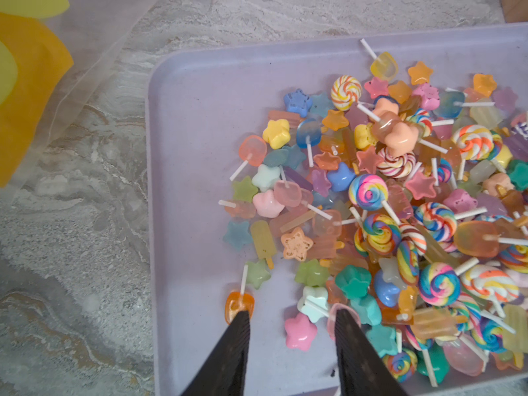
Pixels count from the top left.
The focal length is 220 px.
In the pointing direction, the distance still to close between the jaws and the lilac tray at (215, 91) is 5.7 inches.
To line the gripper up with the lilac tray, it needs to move 2.6 inches left.
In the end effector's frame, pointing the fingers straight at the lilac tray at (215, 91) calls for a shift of 2.6 inches left and 3.0 inches up.
